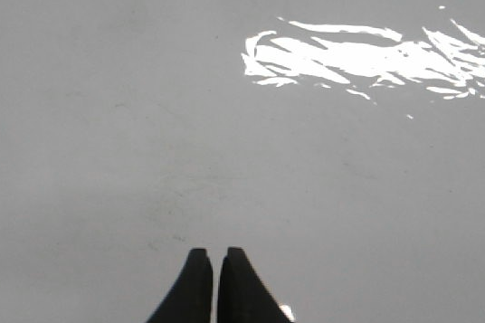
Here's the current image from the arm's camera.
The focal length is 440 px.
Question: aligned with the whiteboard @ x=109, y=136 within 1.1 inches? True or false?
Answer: false

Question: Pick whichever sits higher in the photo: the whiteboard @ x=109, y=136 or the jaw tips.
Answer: the whiteboard @ x=109, y=136

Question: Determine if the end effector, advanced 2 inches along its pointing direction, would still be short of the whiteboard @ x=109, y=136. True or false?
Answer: true

